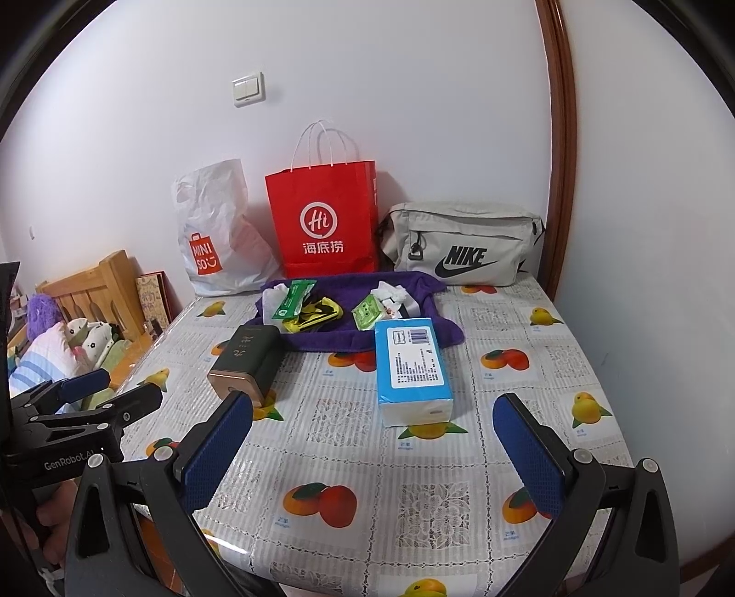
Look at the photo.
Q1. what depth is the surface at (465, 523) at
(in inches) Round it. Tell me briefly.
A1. The surface at (465, 523) lies at roughly 9 inches from the camera.

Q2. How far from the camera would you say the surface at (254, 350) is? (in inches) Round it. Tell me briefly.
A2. Relative to the camera, the surface at (254, 350) sits at a depth of 15 inches.

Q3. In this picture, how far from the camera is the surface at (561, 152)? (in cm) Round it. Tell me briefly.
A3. The distance from the camera to the surface at (561, 152) is 52 centimetres.

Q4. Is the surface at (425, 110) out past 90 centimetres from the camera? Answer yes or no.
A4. No

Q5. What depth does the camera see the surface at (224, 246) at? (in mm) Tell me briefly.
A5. The surface at (224, 246) appears at a camera distance of 551 millimetres.

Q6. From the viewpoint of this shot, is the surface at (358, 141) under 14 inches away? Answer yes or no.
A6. No

